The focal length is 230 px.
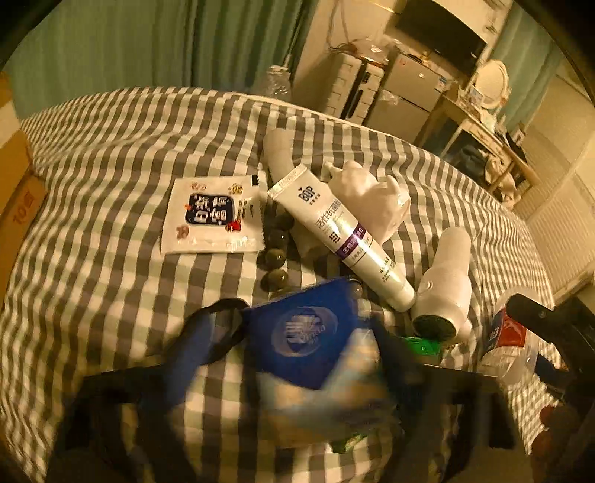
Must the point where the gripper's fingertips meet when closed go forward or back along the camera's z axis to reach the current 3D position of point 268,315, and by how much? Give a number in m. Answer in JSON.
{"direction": "back", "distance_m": 0.032}

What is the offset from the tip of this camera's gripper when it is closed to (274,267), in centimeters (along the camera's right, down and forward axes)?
(-0.8, -2.7, -0.4)

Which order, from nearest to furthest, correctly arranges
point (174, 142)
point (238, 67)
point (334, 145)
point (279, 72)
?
point (174, 142), point (334, 145), point (279, 72), point (238, 67)

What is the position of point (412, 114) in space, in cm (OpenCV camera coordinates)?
(76.1, -85.7, 107.2)

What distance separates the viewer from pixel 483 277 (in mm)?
169

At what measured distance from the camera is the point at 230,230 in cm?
12.9

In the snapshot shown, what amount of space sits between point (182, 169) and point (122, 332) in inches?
4.54

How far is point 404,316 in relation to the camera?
131 millimetres

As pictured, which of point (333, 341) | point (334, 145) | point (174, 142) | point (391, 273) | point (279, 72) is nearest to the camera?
point (333, 341)

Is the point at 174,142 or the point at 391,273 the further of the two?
the point at 174,142

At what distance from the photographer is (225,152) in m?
0.163

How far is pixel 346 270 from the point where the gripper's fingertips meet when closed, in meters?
0.043

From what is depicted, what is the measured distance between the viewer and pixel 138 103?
0.162 meters

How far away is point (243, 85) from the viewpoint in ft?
4.454

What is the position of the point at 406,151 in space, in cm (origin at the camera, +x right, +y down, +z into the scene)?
(11.8, -10.3, 19.4)

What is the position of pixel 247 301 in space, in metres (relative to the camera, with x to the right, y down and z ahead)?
(-0.022, 0.024, 0.115)

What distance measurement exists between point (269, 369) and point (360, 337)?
40 mm

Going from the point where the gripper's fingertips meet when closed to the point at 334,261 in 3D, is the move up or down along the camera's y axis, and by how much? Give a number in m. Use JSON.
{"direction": "up", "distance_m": 0.030}

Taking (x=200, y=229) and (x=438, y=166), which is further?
(x=438, y=166)

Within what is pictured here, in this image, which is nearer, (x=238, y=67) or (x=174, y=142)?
(x=174, y=142)

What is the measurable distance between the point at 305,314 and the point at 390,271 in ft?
0.206

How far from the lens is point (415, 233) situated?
166mm

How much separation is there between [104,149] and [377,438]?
0.283 metres

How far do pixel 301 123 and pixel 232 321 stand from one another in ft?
0.584

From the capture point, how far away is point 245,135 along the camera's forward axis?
0.587 ft

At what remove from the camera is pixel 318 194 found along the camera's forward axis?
12.5 centimetres

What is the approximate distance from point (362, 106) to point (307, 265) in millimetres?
1352
